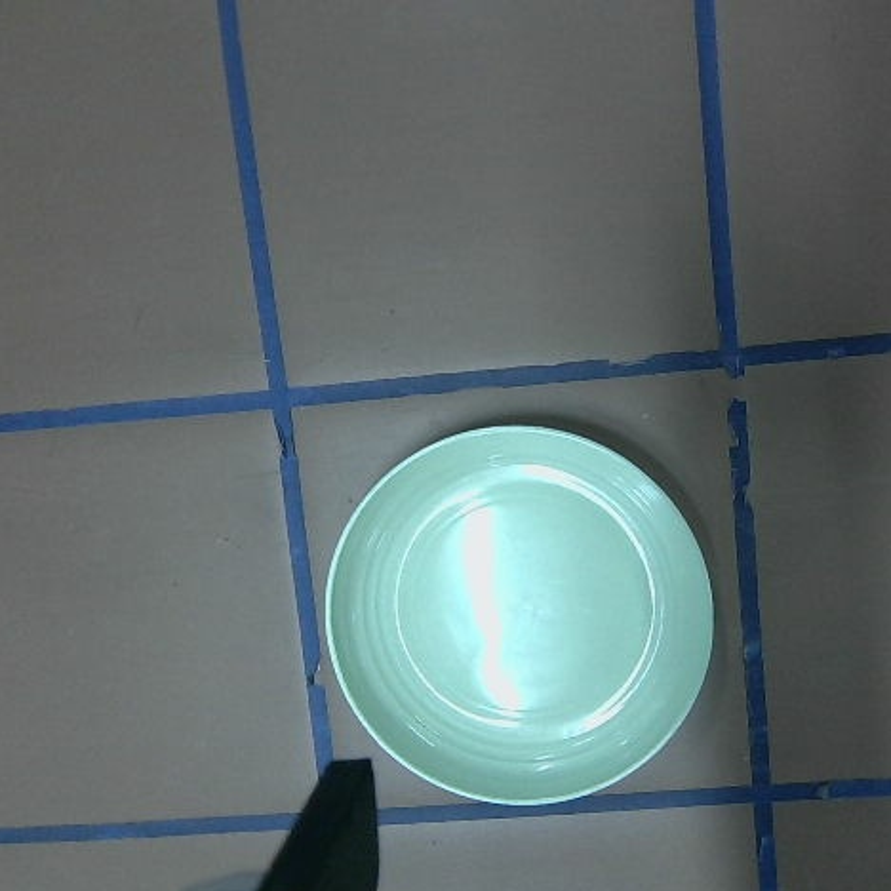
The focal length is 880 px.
the green plate at pixel <518, 608> left-right relation to gripper: left
the green plate at pixel <518, 608> offset from the gripper tips along pointing direction: 315 millimetres
